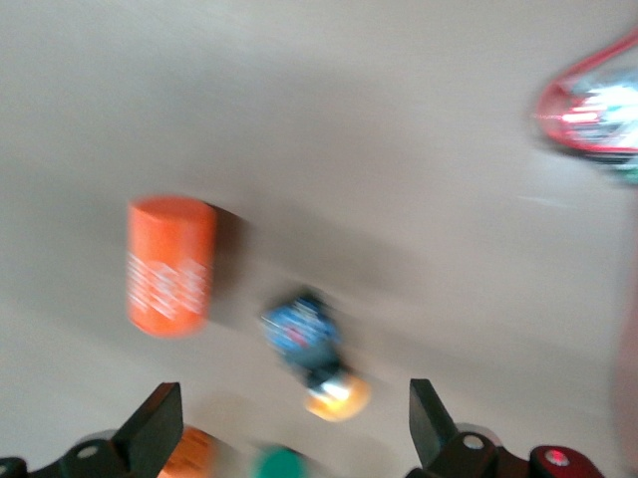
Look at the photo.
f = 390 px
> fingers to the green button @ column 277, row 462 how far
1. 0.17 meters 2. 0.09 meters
1. 0.17 meters
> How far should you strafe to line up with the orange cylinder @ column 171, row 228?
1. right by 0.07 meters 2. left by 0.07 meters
2. left by 0.07 meters
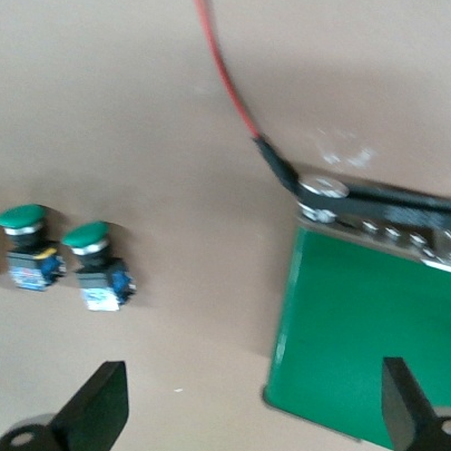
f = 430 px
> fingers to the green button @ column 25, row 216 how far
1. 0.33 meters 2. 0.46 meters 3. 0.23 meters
1. 0.33 meters
